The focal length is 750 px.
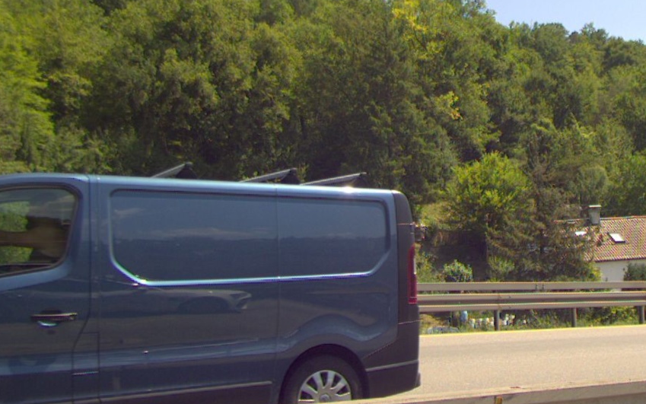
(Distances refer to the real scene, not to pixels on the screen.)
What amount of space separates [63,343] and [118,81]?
2675 inches

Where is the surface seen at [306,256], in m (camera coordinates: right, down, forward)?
(-0.12, 0.40, 5.76)

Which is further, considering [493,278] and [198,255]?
[493,278]

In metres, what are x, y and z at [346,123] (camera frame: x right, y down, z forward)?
(2.47, -7.43, 75.39)

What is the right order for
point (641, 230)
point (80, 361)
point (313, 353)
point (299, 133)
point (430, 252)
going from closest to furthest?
1. point (80, 361)
2. point (313, 353)
3. point (430, 252)
4. point (641, 230)
5. point (299, 133)

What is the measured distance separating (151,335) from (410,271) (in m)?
2.06

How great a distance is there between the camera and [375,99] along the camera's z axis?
7512 centimetres

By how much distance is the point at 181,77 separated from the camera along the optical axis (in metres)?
67.8

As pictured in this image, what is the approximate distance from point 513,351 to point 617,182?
2372 inches

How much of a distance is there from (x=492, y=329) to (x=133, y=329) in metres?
2.91

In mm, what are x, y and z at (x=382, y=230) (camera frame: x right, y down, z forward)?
(481, 216, 6008)

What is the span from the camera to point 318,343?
5.70 m

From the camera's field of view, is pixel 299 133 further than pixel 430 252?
Yes

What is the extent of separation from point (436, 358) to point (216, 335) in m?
1.84

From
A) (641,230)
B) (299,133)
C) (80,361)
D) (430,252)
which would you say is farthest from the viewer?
(299,133)

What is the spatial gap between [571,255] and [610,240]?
13348 millimetres

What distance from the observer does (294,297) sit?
5639mm

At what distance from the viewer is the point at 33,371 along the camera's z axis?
5.02m

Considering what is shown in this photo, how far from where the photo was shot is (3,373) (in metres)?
5.14

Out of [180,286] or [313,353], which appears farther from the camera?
[313,353]

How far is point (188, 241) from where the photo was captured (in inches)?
226

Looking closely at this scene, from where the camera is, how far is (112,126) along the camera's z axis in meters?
68.4

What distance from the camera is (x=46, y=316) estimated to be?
503cm
